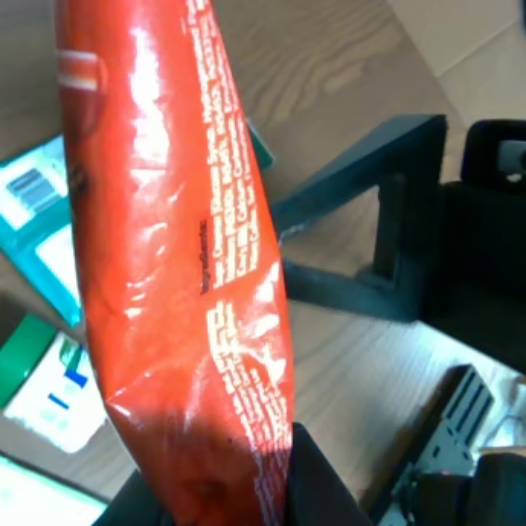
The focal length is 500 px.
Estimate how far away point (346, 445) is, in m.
0.516
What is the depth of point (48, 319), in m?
0.396
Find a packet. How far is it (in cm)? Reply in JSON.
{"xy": [180, 275], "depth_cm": 5.8}
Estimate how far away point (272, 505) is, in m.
0.072
